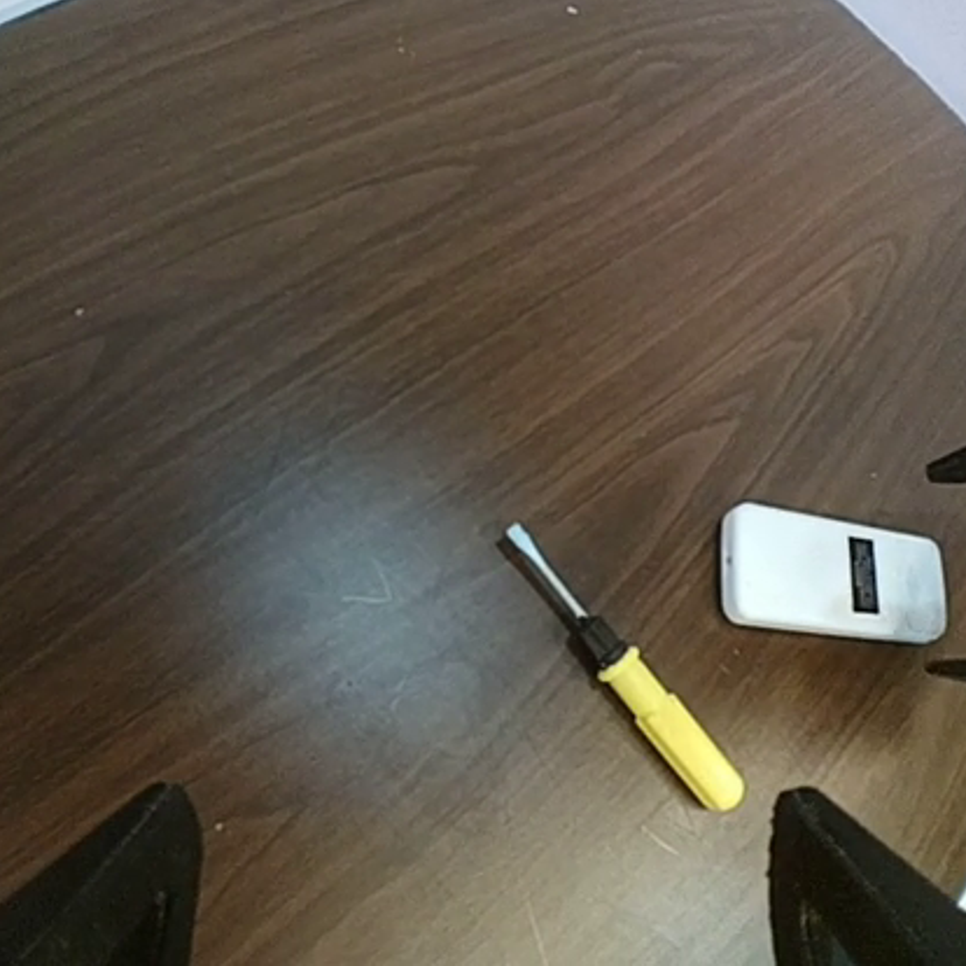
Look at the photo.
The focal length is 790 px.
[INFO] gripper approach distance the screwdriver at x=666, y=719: 15.3cm
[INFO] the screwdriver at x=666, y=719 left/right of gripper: right
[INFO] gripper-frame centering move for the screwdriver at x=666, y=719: right by 7.2cm; down by 13.5cm
